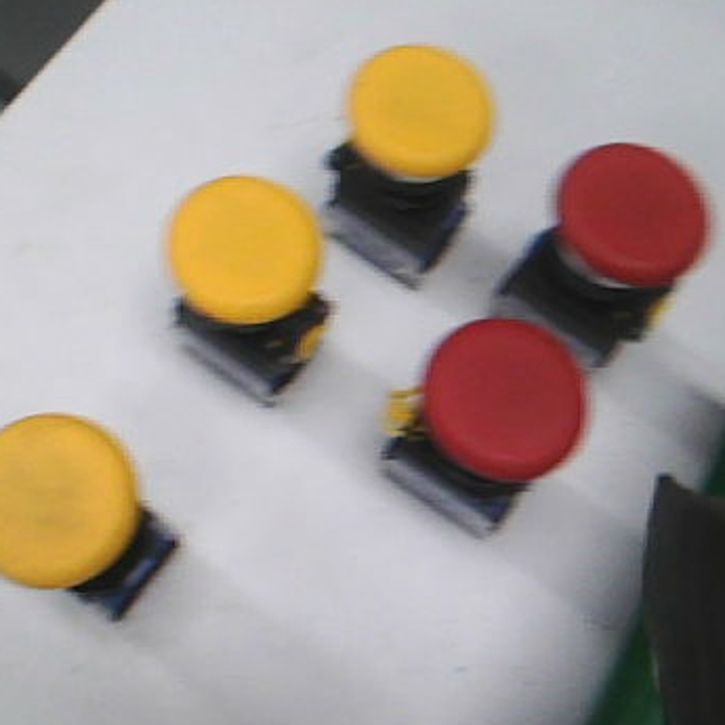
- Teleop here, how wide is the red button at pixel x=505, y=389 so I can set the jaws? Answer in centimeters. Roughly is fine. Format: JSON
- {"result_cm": 4}
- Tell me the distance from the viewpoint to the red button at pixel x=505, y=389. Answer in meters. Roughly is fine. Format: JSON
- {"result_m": 0.23}
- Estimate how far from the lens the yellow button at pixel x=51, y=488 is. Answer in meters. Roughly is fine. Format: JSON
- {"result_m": 0.22}
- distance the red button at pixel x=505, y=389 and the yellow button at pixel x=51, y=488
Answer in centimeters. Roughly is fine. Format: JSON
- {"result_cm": 10}
